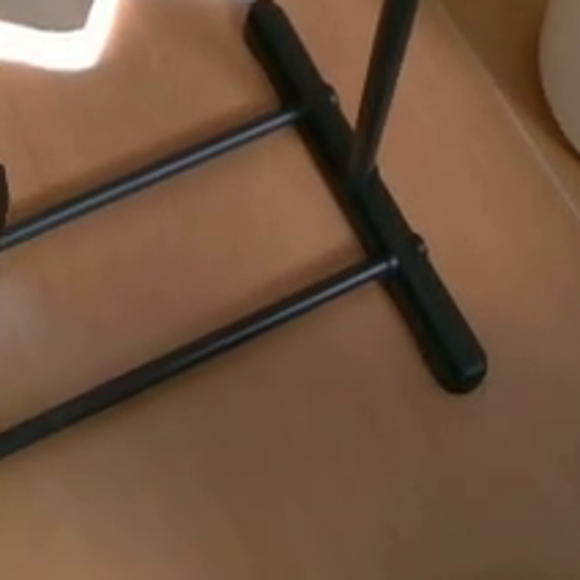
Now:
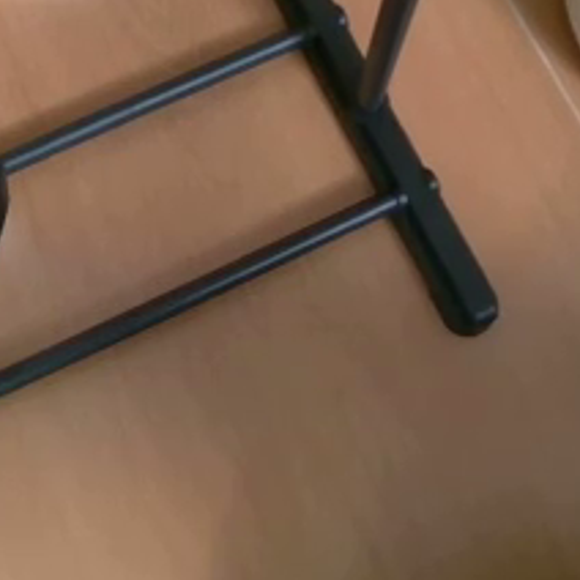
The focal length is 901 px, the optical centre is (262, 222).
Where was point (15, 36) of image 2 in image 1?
[26, 116]
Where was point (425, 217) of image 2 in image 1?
[415, 279]
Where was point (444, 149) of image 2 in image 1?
[431, 216]
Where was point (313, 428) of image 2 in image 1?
[311, 483]
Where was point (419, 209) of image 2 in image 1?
[409, 271]
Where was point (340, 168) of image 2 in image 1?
[334, 235]
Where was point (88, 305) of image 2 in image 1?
[94, 366]
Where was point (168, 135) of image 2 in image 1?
[170, 205]
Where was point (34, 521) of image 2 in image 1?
[39, 577]
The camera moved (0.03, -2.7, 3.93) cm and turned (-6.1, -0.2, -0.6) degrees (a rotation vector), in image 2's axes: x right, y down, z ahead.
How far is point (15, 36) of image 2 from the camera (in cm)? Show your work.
In image 1: (26, 116)
Lens distortion: small
Corrected for the turn = (26, 116) rotated by (6.1, 0.2, 0.6) degrees = (27, 15)
Parallax in y = 15 - 36 = -21 px
Pixels from centre = 15 - 222 = -207 px
Depth = (focal length · move down - pixels from centre · move ahead) / parallax = (901 · (-2.7) - (-207) · 3.93) / (-21) = (-2432.7 - (-813.51)) / (-21) = -1619.19 / (-21) = 77.1 cm
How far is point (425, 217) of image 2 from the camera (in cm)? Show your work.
In image 1: (415, 279)
Lens distortion: small
Corrected for the turn = (415, 279) rotated by (6.1, 0.2, 0.6) degrees = (418, 185)
Parallax in y = 185 - 217 = -32 px
Pixels from centre = 185 - 222 = -37 px
Depth = (focal length · move down - pixels from centre · move ahead) / parallax = (901 · (-2.7) - (-37) · 3.93) / (-32) = (-2432.7 - (-145.41)) / (-32) = -2287.29 / (-32) = 71.5 cm
